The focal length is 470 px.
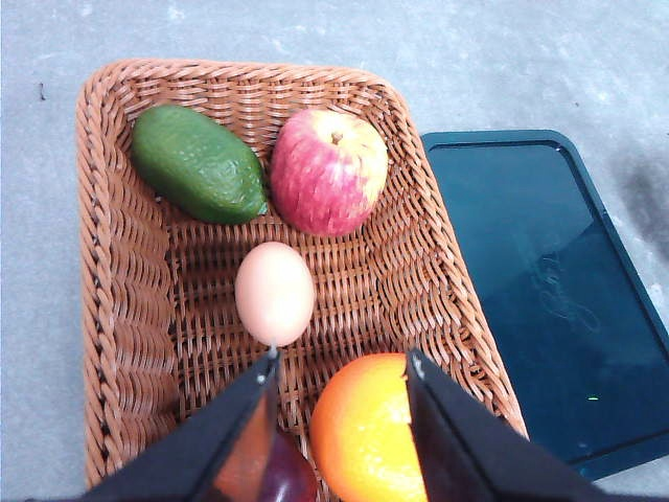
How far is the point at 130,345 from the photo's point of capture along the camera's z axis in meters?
0.220

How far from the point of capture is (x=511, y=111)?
1.472 feet

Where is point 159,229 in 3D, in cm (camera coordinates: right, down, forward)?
(-11.3, -1.2, 28.6)

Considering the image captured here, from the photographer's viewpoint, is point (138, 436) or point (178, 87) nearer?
point (138, 436)

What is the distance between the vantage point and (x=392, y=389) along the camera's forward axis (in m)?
0.227

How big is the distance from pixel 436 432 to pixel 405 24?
44.8cm

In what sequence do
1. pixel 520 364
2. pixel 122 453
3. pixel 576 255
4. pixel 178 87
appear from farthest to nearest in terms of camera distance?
pixel 576 255
pixel 520 364
pixel 178 87
pixel 122 453

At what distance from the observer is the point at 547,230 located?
1.276 ft

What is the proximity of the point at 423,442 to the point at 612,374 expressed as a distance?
0.294m

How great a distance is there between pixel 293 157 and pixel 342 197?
35mm

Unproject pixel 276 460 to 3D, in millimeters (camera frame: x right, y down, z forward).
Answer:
(-30, 89, 201)

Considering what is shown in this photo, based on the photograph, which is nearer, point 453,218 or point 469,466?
point 469,466

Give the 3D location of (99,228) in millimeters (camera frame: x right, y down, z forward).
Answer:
(-118, -10, 227)

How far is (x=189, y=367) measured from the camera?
26.2 cm

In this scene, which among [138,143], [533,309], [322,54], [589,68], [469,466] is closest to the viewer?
[469,466]

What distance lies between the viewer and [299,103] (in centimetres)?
32.1

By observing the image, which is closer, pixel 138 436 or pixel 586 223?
pixel 138 436

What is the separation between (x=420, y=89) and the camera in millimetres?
429

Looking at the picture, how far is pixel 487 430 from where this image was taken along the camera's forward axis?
0.283 ft

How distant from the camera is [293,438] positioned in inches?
10.22

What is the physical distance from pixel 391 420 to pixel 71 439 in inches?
6.40

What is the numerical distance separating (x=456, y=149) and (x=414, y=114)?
0.048 metres

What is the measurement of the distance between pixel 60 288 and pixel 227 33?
9.55 inches
